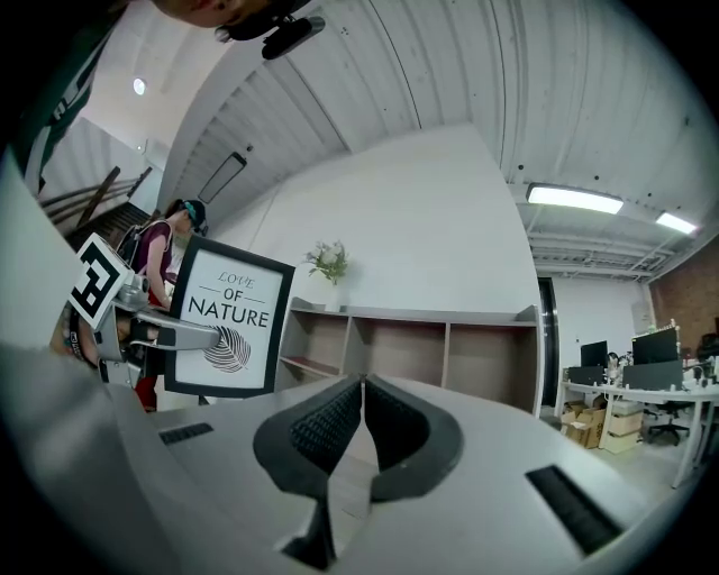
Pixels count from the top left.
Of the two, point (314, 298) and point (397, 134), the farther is point (397, 134).
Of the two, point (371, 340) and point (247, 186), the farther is point (247, 186).
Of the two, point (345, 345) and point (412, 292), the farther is point (412, 292).
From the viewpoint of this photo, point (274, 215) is 145 centimeters away.
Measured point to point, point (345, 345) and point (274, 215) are 151 centimeters apart.
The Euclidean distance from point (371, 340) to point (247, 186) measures 263 centimeters.
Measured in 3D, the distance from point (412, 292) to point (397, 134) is 149 centimeters.
